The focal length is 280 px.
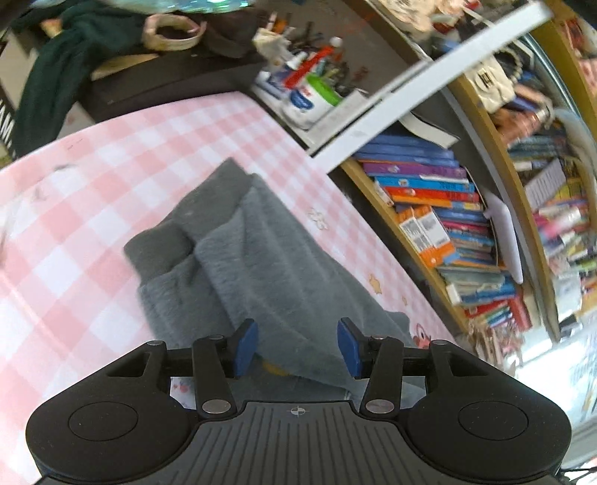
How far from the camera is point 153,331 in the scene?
149 millimetres

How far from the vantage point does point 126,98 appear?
0.202 meters

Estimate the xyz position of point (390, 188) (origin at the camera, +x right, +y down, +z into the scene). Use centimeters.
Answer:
(19.4, -14.9, 56.0)

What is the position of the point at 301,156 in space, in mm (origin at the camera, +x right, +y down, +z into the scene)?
(4, -171, 451)

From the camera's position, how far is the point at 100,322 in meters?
0.127

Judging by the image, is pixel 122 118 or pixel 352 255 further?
pixel 352 255

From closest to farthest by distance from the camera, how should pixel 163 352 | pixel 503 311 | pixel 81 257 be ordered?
pixel 163 352
pixel 81 257
pixel 503 311

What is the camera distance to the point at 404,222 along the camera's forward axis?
0.544 m

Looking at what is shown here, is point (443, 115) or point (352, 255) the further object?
point (443, 115)

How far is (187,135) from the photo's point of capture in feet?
0.855

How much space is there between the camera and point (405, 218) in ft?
1.797

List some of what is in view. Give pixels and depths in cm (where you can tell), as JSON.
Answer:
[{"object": "grey fuzzy garment", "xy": [258, 254]}, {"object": "dark green garment", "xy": [56, 75]}, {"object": "pink checked tablecloth", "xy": [112, 157], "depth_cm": 17.9}, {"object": "ribbed cuff", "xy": [159, 244]}, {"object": "wooden bookshelf", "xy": [448, 231], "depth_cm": 58.1}]

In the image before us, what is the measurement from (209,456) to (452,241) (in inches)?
24.88

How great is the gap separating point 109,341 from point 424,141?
588 millimetres

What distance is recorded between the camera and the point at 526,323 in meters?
0.687

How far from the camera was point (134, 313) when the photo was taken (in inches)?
5.76

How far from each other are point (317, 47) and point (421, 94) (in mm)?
301

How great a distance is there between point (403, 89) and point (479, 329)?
0.662 m
